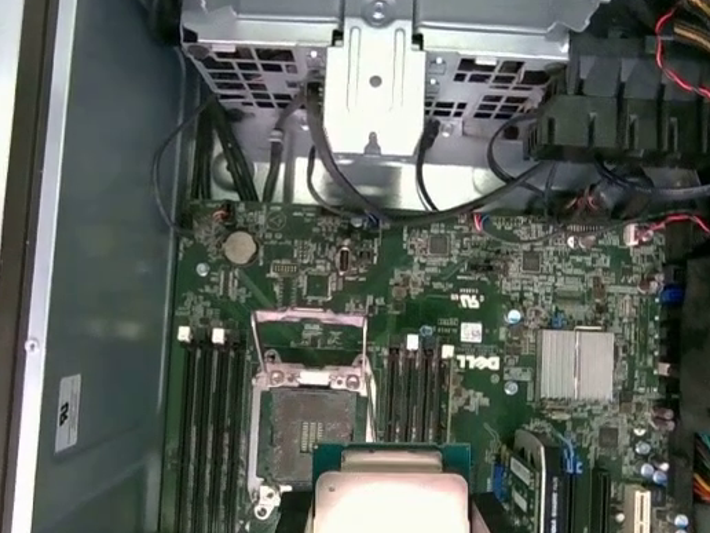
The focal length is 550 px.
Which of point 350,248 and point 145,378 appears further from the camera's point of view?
point 350,248

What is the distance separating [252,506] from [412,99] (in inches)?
9.87

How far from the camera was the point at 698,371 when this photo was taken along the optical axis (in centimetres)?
29.0

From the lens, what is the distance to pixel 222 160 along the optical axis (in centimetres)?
36.6

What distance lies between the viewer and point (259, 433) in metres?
0.329

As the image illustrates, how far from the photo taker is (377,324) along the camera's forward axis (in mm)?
337

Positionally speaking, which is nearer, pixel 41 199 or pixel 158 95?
pixel 41 199

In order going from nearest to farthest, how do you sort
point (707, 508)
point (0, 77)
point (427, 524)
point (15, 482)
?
point (427, 524) < point (15, 482) < point (707, 508) < point (0, 77)

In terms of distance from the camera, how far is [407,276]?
340mm

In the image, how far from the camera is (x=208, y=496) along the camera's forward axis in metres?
0.326

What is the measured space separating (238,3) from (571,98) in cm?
17.0

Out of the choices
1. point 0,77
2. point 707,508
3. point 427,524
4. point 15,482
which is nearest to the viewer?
point 427,524

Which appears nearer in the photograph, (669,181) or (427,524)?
(427,524)

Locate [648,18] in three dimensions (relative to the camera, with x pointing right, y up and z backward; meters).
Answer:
(0.138, 0.116, -0.257)

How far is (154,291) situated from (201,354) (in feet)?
0.157

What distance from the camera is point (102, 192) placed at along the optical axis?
244 mm

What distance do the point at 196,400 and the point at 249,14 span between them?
21.9 cm

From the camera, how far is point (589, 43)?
26.6cm

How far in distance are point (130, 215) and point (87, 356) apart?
76 millimetres

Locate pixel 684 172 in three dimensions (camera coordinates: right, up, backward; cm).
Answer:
(19.5, 5.5, -32.0)

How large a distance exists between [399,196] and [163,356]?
0.179 m

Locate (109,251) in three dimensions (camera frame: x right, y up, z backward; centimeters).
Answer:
(-11.5, 0.7, -25.6)

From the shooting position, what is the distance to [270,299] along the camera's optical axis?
340mm
